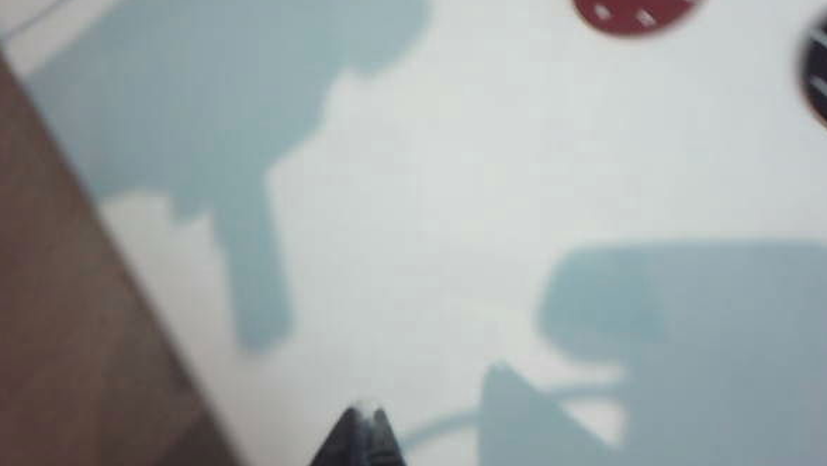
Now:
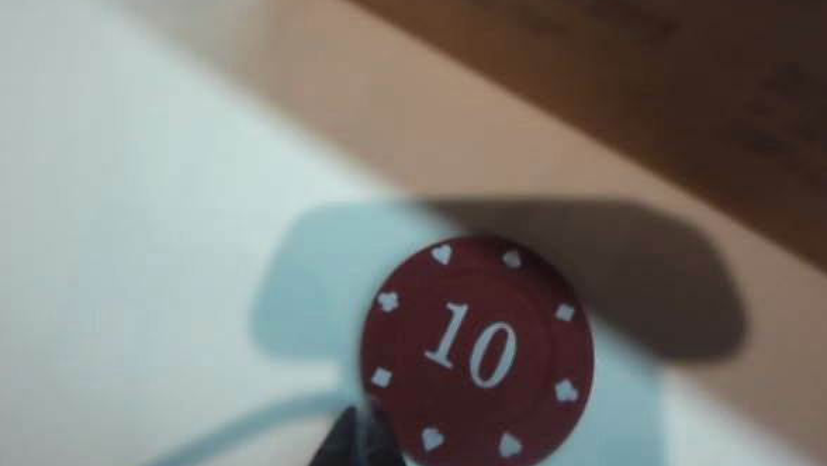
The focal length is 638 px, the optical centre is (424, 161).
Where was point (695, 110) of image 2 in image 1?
out of view
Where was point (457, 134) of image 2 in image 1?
out of view
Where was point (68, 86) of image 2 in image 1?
out of view
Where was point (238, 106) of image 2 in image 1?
out of view
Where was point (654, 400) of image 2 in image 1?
out of view
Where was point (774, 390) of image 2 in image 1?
out of view
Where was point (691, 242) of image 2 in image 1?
out of view
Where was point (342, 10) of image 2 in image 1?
out of view
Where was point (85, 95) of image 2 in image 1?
out of view
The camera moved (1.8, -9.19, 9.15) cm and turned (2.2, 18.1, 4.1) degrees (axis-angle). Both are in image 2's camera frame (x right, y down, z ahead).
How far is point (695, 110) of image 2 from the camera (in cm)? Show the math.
Same point in image 1: out of view, so can't triangulate
Estimated depth ≈ 9.5 cm
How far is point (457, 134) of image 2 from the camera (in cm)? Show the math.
Same point in image 1: out of view, so can't triangulate
Estimated depth ≈ 11.8 cm
